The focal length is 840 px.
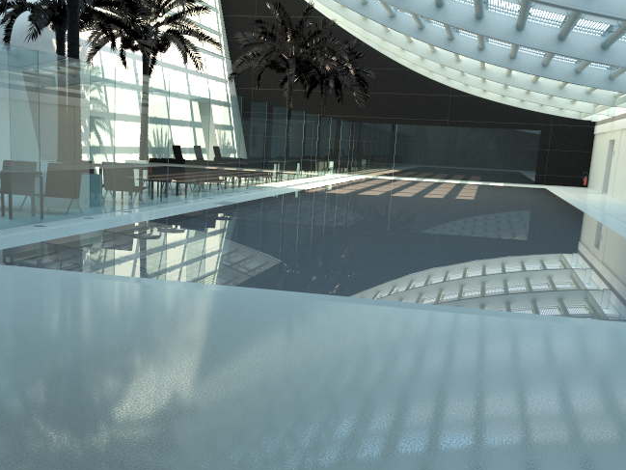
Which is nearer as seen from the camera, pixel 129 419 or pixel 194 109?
pixel 129 419

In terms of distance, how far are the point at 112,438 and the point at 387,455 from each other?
1350mm

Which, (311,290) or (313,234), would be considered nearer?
(311,290)

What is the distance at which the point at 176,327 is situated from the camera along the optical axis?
6.53 m

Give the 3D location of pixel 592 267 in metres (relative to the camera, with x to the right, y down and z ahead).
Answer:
(3.93, 0.49, 12.16)

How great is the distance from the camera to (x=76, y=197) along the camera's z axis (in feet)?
48.3

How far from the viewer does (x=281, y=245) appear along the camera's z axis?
41.7 feet

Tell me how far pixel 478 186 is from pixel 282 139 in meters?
13.0

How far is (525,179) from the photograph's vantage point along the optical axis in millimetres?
43536

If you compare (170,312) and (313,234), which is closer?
(170,312)

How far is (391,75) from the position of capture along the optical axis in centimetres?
4567

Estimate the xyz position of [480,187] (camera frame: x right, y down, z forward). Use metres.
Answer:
(7.36, -2.00, 38.25)

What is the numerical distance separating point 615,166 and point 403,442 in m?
33.4

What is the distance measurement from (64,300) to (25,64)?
22.1 feet

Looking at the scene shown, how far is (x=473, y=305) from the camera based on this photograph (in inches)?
337

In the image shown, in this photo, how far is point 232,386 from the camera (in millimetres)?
5015

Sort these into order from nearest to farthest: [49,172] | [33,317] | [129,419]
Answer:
[129,419]
[33,317]
[49,172]

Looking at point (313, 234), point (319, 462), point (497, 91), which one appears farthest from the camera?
point (497, 91)

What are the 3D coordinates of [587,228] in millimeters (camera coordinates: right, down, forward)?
(6026, -104, 19087)

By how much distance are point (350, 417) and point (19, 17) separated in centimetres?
2404

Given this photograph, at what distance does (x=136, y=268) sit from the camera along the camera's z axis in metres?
9.68

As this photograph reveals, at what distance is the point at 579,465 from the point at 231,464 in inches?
66.6

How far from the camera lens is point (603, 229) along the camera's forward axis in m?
19.0
